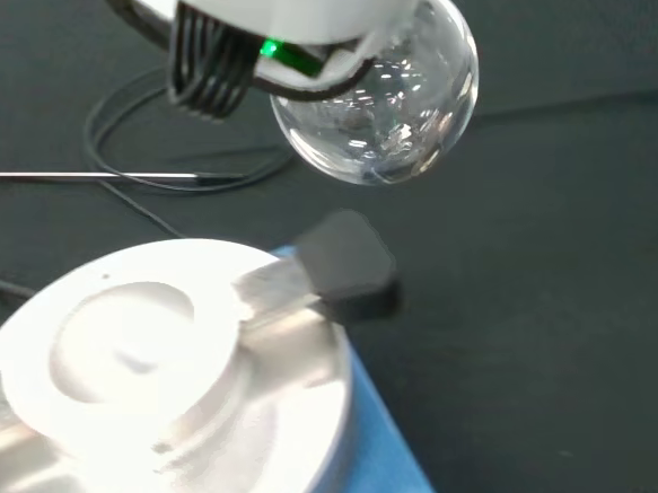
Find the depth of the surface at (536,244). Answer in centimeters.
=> 41.3 cm.
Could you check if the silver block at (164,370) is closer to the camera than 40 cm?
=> Yes.
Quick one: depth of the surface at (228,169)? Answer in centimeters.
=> 48.4 cm.
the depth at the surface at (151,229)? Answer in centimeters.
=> 45.2 cm.
